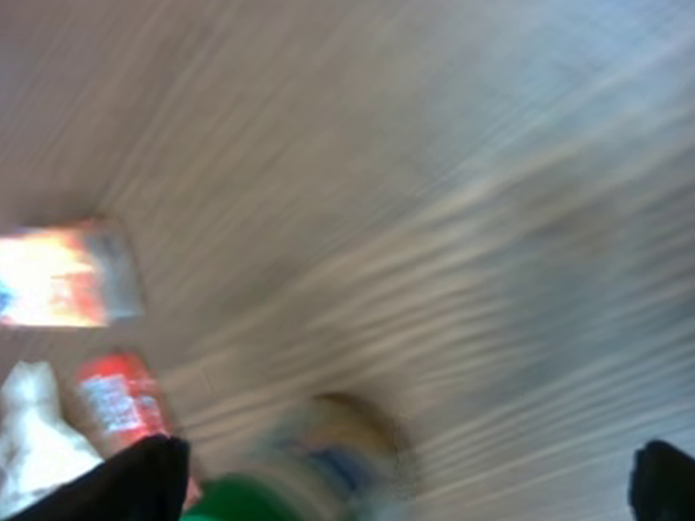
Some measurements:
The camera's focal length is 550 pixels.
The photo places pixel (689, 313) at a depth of 0.161 m.
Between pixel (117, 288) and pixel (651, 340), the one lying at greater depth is pixel (117, 288).
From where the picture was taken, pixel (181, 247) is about 0.275 m away.
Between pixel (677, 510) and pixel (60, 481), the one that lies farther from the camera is pixel (60, 481).
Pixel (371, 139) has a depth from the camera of 0.204 m.
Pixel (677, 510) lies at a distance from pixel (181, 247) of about 0.242 m.
